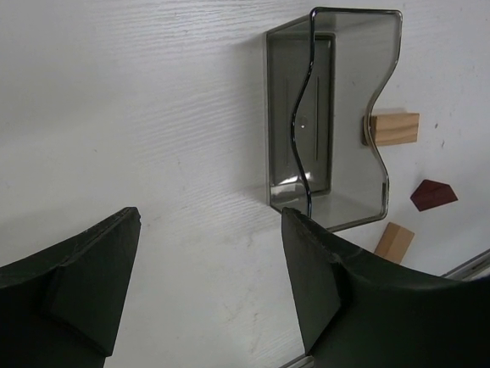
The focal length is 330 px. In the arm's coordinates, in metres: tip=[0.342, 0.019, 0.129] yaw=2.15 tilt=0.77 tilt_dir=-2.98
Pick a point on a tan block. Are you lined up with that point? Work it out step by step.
Tan block: at (397, 129)
Where the gripper would land if it went straight down: (157, 171)
Gap right in the image ≈ 0.237 m
Gap up in the image ≈ 0.028 m
Image right, in the arm's axes = (cos(yaw), sin(yaw)) = (cos(2.15), sin(2.15)) = (-0.547, 0.837)
Image up, in the arm's axes = (-sin(yaw), cos(yaw)) = (-0.837, -0.547)
Move = gap right × image right + gap up × image up = 0.237 × (-0.547, 0.837) + 0.028 × (-0.837, -0.547) = (-0.153, 0.183) m
Goal = tip + move = (0.342, 0.019) + (-0.153, 0.183) = (0.189, 0.202) m
Length of the move = √((-0.153)² + 0.183²) = 0.239 m
Lined up (within 0.02 m)? 0.239 ≥ 0.02, so no
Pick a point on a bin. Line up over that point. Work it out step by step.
Bin: at (329, 114)
Where the gripper would land if it went straight down: (157, 171)
Gap right in the image ≈ 0.162 m
Gap up in the image ≈ 0.042 m
Image right, in the arm's axes = (cos(yaw), sin(yaw)) = (cos(2.15), sin(2.15)) = (-0.547, 0.837)
Image up, in the arm's axes = (-sin(yaw), cos(yaw)) = (-0.837, -0.547)
Move = gap right × image right + gap up × image up = 0.162 × (-0.547, 0.837) + 0.042 × (-0.837, -0.547) = (-0.124, 0.113) m
Goal = tip + move = (0.342, 0.019) + (-0.124, 0.113) = (0.218, 0.132) m
Length of the move = √((-0.124)² + 0.113²) = 0.168 m
Lined up before moving (within 0.02 m)? 0.168 ≥ 0.02, so no
